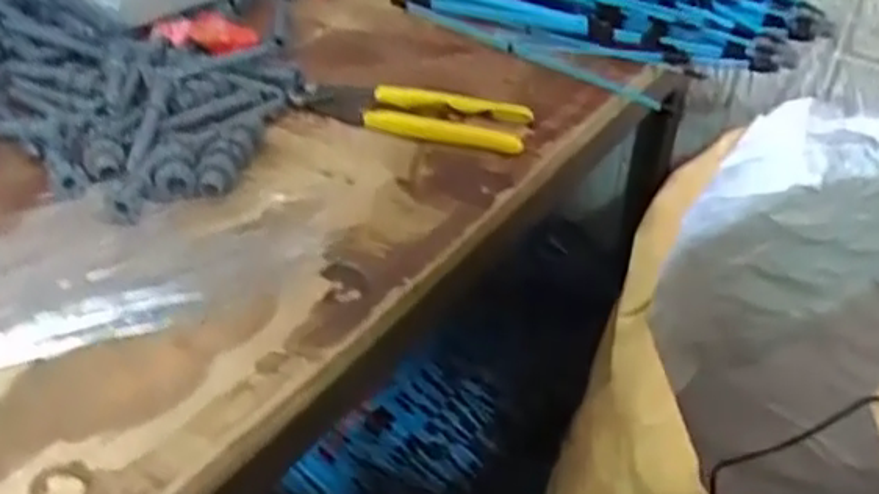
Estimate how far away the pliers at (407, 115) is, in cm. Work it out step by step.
Edges: (290, 97), (517, 135)
True size across the view ≈ 15.6 cm
Apparent size = √((517 − 290)² + (135 − 97)²) = 230 px
Focal length ≈ 870 px
Depth = focal length × true size ÷ apparent size = 870 × 15.6 ÷ 230 = 59.0 cm
